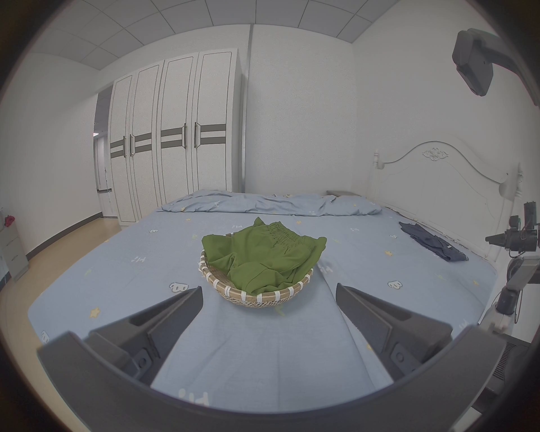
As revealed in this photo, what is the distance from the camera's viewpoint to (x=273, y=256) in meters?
0.376

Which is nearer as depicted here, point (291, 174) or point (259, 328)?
point (259, 328)

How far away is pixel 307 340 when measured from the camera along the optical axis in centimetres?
21.1

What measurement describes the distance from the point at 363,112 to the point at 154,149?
2.541 m

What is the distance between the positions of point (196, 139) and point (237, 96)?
2.237 ft

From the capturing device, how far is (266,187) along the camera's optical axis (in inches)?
75.62

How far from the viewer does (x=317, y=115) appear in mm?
1640

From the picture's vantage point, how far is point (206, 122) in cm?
114.7

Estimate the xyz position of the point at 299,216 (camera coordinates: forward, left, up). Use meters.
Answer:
(0.872, -0.177, -0.002)

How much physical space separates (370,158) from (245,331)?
1992mm

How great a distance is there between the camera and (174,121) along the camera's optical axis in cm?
110.0

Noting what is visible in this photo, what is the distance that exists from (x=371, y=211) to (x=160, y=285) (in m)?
1.263

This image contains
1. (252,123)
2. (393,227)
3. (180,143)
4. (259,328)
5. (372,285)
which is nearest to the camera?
(259,328)

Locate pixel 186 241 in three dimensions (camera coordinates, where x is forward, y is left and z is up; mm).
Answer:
(535, 336, -100)

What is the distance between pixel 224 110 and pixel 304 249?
140.8 centimetres

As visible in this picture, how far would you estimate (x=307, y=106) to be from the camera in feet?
5.224

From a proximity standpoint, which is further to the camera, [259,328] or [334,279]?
[334,279]

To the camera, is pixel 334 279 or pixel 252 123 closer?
pixel 334 279

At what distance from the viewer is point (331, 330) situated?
22.5cm

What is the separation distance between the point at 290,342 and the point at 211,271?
0.216m

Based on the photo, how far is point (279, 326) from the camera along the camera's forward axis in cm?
24.1

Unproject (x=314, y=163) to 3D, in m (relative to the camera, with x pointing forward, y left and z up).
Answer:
(1.851, -0.598, 0.707)

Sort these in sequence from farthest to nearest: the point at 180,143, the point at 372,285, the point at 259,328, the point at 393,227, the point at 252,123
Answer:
the point at 252,123 → the point at 180,143 → the point at 393,227 → the point at 372,285 → the point at 259,328
